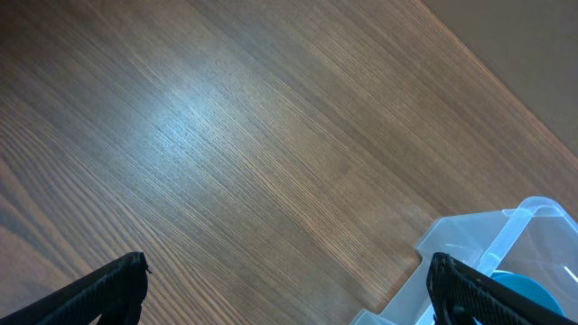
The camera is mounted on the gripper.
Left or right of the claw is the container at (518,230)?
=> From what I can see, right.
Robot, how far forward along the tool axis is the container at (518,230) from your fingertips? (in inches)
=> 5.4 in more.
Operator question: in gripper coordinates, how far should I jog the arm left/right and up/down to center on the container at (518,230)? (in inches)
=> Go 8.1 in right and 3.8 in down.
